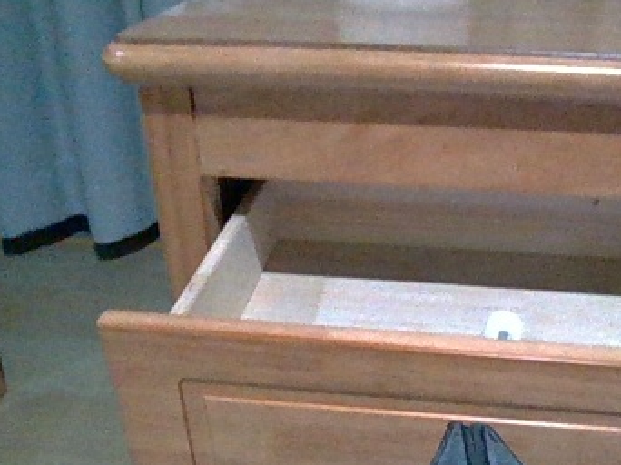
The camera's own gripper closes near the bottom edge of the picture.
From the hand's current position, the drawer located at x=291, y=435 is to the left.
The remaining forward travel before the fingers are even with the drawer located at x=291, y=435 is 21.8 cm.
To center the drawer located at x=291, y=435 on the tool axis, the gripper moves 6.5 cm to the left and 18.4 cm down.
